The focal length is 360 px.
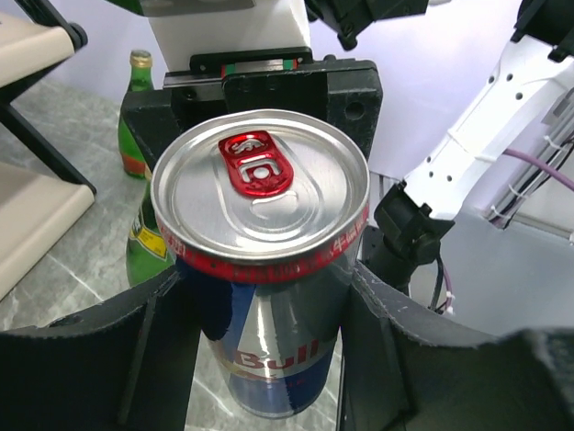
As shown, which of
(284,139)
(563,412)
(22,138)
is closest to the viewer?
(563,412)

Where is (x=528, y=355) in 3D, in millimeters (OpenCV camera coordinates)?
(24, 14, 36)

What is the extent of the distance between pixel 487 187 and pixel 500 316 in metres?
0.29

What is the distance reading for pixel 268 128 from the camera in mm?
101

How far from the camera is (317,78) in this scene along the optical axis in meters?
0.14

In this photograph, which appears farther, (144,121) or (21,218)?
(21,218)

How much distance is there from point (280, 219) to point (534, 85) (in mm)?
363

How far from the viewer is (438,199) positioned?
1.335ft

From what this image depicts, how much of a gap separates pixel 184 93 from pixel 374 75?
2.84 inches

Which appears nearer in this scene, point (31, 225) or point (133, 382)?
point (133, 382)

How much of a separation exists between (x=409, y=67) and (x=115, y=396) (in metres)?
0.68

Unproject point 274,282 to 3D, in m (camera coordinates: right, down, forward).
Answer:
(-0.003, 0.015, 0.080)

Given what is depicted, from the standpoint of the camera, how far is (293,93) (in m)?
0.14

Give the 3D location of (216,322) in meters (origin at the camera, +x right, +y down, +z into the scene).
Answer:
(-0.020, 0.030, 0.100)

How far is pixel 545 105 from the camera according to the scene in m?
0.34

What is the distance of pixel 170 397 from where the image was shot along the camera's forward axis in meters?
0.10

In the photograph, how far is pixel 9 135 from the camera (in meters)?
0.57

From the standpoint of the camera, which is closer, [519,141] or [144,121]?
[144,121]

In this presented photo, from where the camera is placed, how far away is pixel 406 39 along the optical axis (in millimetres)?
599

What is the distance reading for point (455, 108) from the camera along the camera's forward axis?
2.139 feet

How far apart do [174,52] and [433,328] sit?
0.439 feet

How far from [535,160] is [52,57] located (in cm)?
51.2

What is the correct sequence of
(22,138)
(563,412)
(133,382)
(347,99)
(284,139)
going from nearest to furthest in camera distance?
1. (563,412)
2. (133,382)
3. (284,139)
4. (347,99)
5. (22,138)
